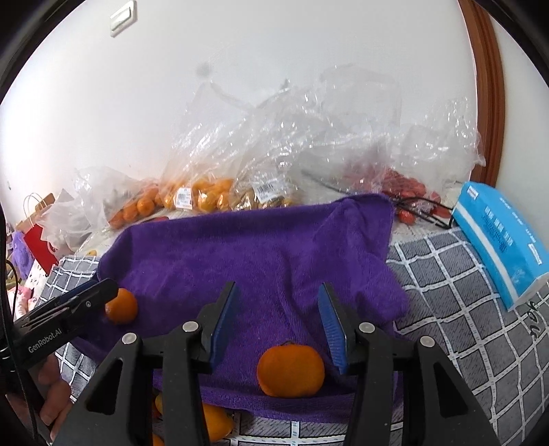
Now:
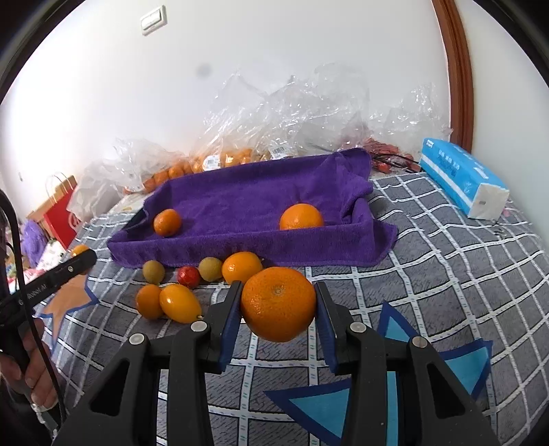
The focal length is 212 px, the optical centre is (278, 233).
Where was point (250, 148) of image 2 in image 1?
[231, 178]
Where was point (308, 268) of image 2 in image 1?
[295, 424]
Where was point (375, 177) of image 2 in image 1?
[397, 237]
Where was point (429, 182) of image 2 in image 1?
[467, 253]
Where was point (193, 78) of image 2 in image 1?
[163, 86]
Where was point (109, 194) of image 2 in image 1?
[82, 223]
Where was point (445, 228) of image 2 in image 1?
[483, 344]
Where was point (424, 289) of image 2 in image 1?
out of view
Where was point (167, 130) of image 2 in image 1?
[137, 150]
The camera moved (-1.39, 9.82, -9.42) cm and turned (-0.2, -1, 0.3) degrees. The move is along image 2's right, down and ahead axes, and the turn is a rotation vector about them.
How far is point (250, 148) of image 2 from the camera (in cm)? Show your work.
In image 1: (231, 178)
Lens distortion: too large to triangulate
Depth ~ 44.7 cm
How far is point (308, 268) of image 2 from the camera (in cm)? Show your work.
In image 1: (295, 424)
Lens distortion: too large to triangulate
Depth ~ 19.5 cm
